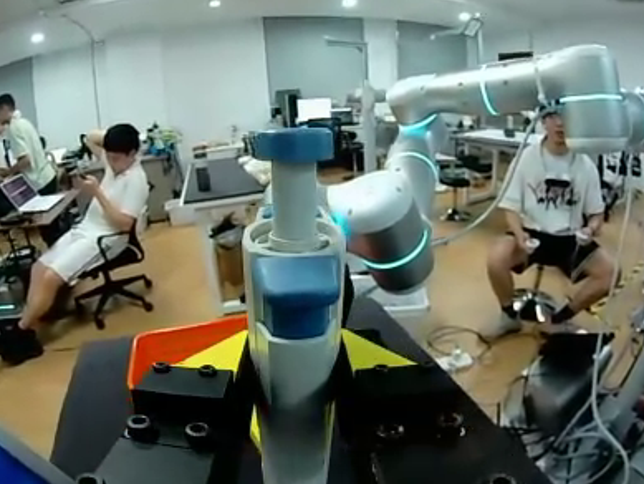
When you look at this picture and think about how far things are from the camera, which would you say is nearer, point (81, 266) or point (563, 25)? Reply in plain English. Point (81, 266) is nearer the lens.
Let me check the distance from point (81, 266) to point (88, 126). Reply in plain English. My estimate is 3.63 m.
Point (106, 254) — depth? Reply in plain English. Close to 1.82 m.
Does point (391, 33) lie farther from the camera than point (57, 141)? yes
Work out how far point (88, 126) is from the camera's viewpoint. Reply in plain English. Around 4.11 m.
From where this photo was taken, how far away is point (474, 20)? Reply in plain English. Approximately 3.64 m.
